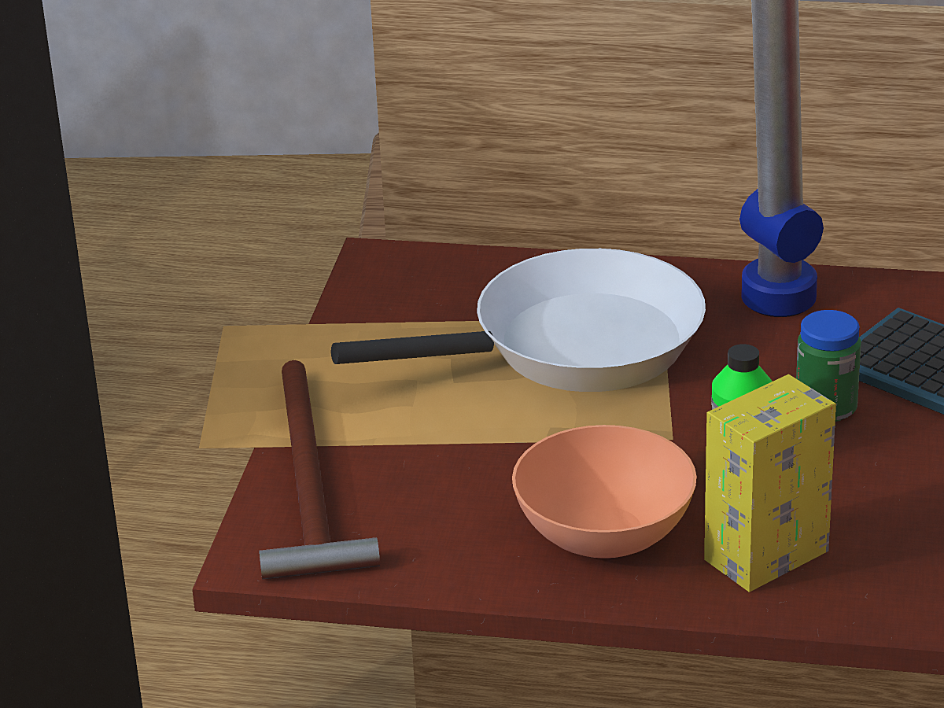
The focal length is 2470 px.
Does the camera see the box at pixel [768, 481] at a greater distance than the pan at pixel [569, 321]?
No.
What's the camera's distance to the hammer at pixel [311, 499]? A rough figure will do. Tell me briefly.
2.4 m from the camera.
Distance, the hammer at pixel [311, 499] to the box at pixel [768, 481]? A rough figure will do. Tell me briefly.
Roughly 0.4 m.
